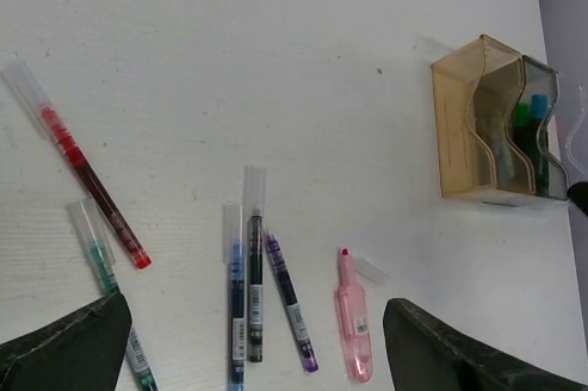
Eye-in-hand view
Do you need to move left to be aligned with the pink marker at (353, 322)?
no

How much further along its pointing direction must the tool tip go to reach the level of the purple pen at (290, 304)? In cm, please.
about 12.2cm

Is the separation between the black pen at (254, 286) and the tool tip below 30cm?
yes

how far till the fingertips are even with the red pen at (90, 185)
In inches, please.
about 5.3in

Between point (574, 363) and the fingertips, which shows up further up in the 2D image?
the fingertips

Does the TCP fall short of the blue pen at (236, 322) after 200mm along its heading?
no

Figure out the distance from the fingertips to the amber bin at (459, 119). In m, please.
about 0.432m

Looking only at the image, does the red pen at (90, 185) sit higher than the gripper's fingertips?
yes

